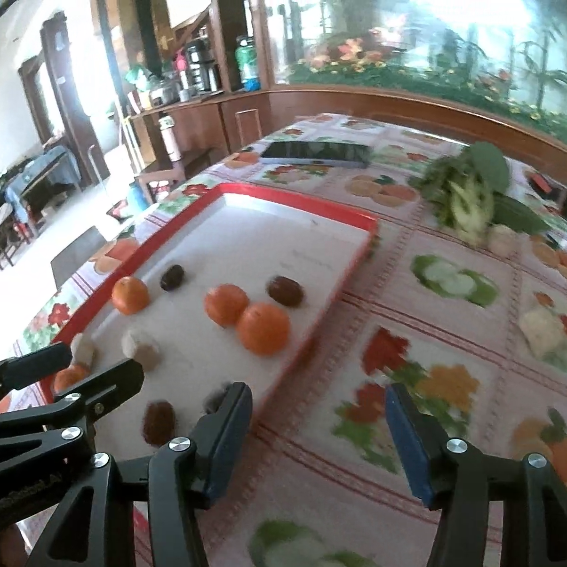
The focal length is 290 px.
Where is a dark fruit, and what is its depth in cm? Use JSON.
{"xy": [287, 291], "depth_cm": 21.8}
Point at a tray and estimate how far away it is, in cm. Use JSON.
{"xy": [242, 234], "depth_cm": 28.6}
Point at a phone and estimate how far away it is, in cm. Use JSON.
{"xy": [302, 151], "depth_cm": 39.7}
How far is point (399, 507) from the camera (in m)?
0.137
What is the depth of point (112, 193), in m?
2.152
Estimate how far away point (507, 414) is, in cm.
16.2
